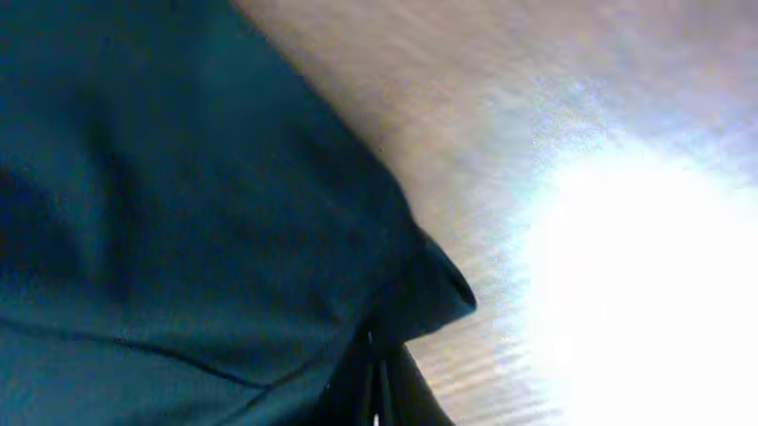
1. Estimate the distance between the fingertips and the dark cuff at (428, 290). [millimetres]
21 millimetres
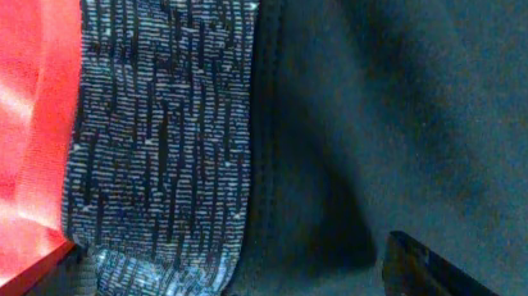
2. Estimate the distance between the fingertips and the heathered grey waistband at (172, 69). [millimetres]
45 millimetres
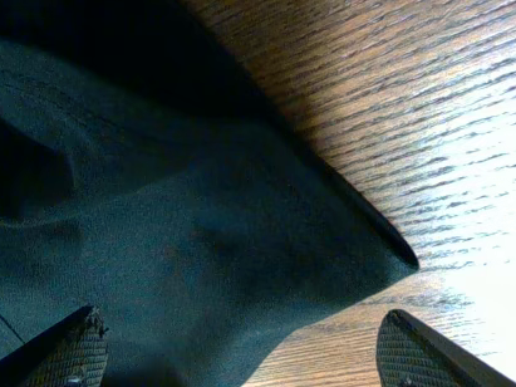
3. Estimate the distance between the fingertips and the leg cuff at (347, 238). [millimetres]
35 millimetres
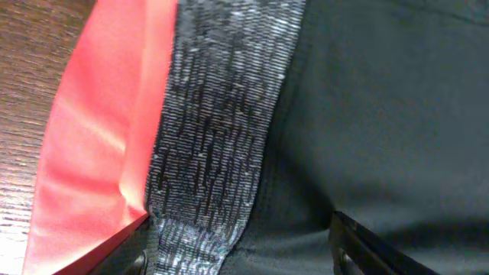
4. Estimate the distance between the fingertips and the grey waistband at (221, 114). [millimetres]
43 millimetres
